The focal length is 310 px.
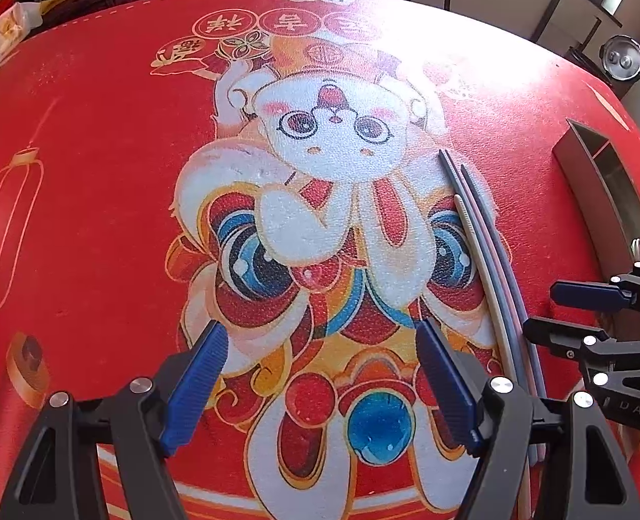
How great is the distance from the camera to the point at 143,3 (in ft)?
0.923

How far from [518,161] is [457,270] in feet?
0.450

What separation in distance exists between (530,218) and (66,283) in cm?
32.2

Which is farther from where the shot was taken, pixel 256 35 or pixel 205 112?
pixel 256 35

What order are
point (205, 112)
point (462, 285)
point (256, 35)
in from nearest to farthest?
1. point (462, 285)
2. point (205, 112)
3. point (256, 35)

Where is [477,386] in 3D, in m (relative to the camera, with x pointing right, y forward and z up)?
(0.045, 0.076, -0.037)

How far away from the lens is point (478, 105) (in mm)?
247

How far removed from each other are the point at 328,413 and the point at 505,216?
0.177m

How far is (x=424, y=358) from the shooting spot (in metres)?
0.106

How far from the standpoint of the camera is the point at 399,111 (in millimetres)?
224

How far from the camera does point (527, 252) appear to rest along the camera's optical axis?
0.188 metres

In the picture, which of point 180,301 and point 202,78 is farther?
point 202,78

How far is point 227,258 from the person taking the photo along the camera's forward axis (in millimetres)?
161

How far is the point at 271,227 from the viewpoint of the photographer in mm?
171

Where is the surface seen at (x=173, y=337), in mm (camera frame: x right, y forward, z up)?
(-73, 142, -40)

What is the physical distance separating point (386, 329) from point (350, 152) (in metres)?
0.116

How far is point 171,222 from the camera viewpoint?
0.542 ft

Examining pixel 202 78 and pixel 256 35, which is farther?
pixel 256 35

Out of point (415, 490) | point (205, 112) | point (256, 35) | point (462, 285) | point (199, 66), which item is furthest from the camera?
point (256, 35)

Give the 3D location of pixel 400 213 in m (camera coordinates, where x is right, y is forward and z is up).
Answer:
(0.049, 0.186, 0.028)

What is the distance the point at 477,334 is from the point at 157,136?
0.245m

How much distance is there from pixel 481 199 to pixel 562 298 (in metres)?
0.092

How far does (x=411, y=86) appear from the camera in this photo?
0.792 ft
